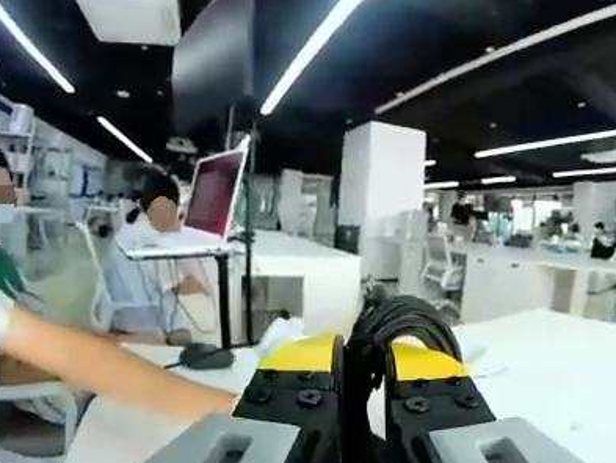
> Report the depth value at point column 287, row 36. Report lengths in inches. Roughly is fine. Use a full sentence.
Point column 287, row 36 appears at a camera distance of 117 inches.
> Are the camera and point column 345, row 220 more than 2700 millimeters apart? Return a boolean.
True
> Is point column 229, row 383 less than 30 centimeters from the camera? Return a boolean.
False
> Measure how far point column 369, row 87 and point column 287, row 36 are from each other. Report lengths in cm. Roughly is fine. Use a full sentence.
The segment joining point column 369, row 87 and point column 287, row 36 has a length of 143 centimeters.
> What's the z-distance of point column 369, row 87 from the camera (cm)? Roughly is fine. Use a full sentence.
Point column 369, row 87 has a depth from the camera of 396 centimeters.
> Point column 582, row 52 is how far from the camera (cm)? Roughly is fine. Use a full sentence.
The camera sees point column 582, row 52 at a depth of 195 centimeters.
